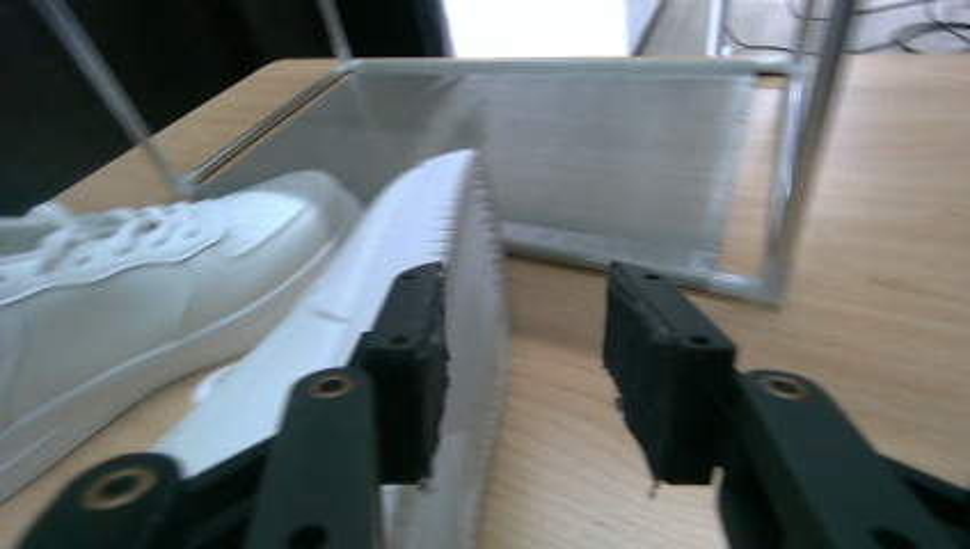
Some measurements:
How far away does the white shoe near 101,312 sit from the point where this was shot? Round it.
24 cm
